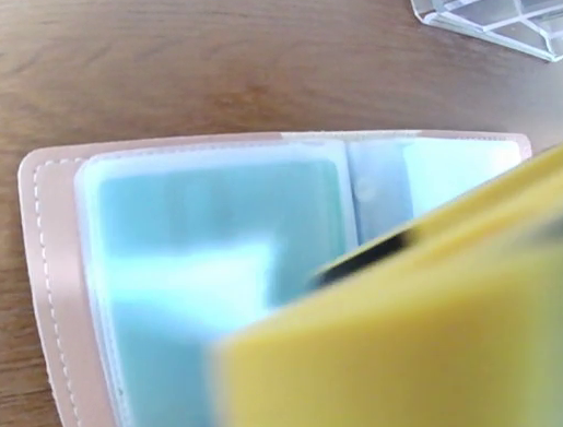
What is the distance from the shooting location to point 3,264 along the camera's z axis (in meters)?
0.082

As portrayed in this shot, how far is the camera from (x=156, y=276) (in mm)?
93

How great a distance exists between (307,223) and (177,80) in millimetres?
46

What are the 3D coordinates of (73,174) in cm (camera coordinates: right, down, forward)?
(-4.4, -0.9, 9.0)

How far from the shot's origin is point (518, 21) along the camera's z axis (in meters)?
0.144

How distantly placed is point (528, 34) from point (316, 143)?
0.116 metres

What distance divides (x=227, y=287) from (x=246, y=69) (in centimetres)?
5.3

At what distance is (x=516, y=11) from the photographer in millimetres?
137

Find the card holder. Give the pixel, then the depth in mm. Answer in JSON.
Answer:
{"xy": [200, 236], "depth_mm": 98}

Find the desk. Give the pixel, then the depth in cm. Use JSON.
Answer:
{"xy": [90, 19], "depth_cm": 9.5}

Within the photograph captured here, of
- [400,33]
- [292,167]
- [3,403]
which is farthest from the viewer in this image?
[400,33]

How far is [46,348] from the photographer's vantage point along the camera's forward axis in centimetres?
8.3

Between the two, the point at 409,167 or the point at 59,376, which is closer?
the point at 59,376

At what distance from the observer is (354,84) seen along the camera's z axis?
12.4 cm

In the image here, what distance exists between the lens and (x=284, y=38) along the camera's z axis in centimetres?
11.6

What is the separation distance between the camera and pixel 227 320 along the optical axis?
0.098 metres

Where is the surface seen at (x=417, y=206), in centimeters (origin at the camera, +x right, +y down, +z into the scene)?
(3.8, -0.2, 12.7)

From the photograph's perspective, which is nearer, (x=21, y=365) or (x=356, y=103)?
(x=21, y=365)
